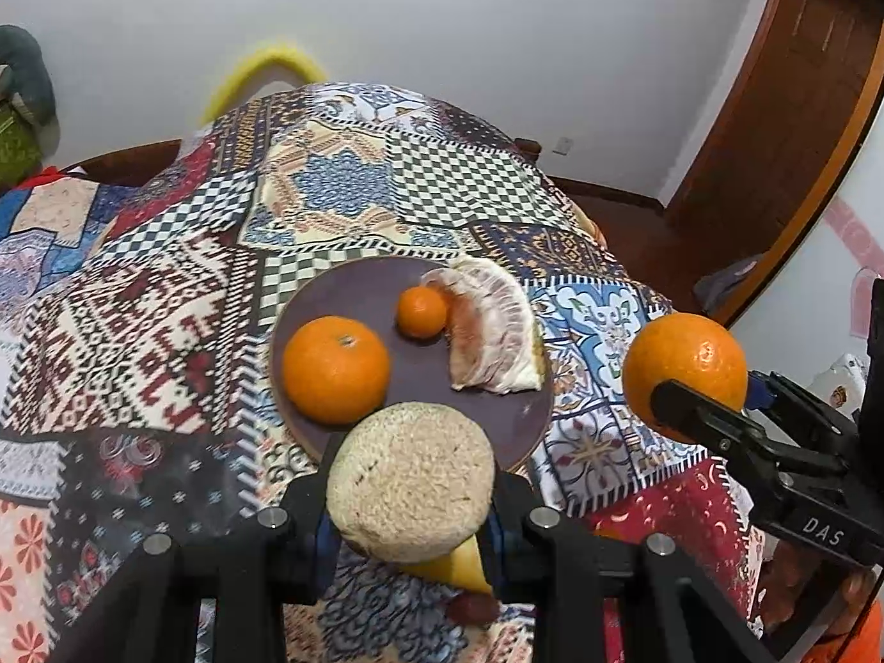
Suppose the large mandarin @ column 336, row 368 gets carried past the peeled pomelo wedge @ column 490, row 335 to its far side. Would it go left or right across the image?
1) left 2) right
2)
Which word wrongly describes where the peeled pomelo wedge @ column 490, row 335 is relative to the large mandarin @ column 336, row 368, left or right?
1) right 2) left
2)
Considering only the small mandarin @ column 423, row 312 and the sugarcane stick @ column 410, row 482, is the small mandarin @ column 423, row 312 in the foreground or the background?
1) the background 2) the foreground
1)
